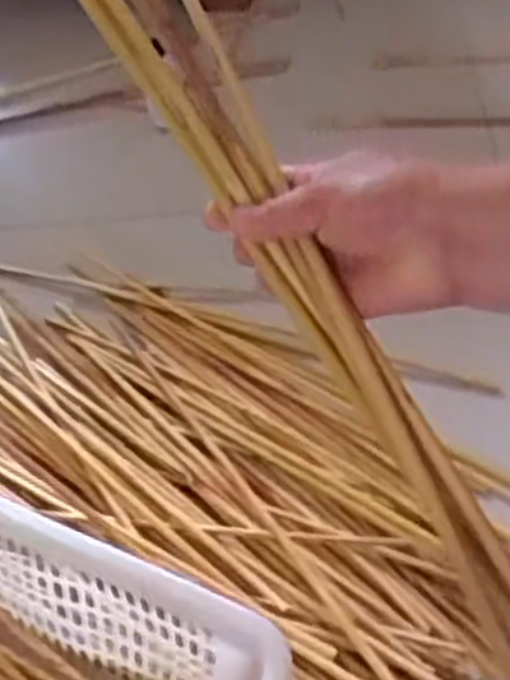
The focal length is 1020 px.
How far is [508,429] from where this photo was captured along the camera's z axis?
1000mm

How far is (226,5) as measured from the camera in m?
1.60

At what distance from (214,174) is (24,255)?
0.74 meters

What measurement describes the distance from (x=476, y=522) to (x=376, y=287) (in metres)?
0.11

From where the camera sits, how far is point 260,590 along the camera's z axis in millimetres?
831

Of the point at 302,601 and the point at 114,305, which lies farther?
the point at 114,305

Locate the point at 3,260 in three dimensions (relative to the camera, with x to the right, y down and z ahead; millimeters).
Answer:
(-290, -91, 1174)

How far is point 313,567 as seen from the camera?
0.84m

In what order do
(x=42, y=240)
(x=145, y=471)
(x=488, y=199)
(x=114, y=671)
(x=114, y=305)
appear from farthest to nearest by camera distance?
1. (x=42, y=240)
2. (x=114, y=305)
3. (x=145, y=471)
4. (x=114, y=671)
5. (x=488, y=199)

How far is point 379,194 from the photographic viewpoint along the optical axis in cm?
43.1

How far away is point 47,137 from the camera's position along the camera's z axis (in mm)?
1381

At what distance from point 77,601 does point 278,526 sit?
184 millimetres

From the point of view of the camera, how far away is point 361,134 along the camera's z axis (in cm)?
128.6

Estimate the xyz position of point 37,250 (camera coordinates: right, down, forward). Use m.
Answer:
(-0.255, -0.105, 1.194)

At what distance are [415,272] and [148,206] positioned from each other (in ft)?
2.40

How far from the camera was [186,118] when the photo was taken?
500mm

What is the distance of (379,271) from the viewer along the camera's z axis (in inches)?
18.04

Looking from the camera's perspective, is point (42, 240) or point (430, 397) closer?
point (430, 397)

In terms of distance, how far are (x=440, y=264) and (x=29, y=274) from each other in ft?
2.65

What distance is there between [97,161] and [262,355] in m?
0.39

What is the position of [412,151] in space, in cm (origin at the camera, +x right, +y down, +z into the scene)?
(19.5, -23.3, 125.0)

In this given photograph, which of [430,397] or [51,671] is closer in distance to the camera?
[51,671]

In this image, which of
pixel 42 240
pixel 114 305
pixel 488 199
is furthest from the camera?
pixel 42 240
